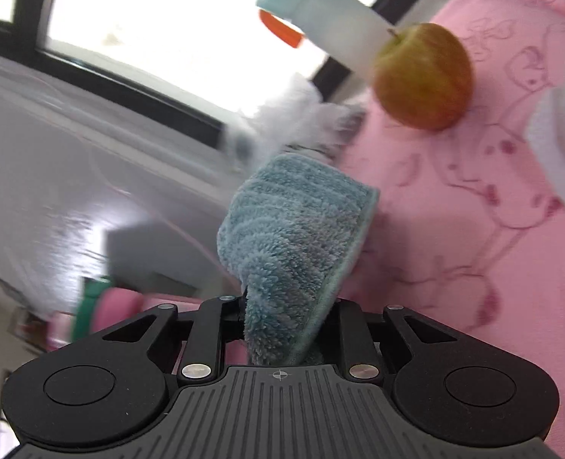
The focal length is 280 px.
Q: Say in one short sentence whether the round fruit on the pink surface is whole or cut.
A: The fruit is whole.
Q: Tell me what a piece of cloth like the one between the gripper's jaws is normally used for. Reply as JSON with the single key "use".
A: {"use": "wiping and drying"}
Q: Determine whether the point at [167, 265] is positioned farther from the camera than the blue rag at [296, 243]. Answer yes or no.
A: yes
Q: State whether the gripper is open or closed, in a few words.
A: Closed on a cloth
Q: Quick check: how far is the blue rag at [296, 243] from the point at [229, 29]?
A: 44.8 cm
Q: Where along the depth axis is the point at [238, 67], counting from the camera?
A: 43.3 cm
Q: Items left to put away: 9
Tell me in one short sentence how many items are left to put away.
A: There are 9 items left to put away.
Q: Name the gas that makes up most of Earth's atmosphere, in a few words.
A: Nitrogen gas
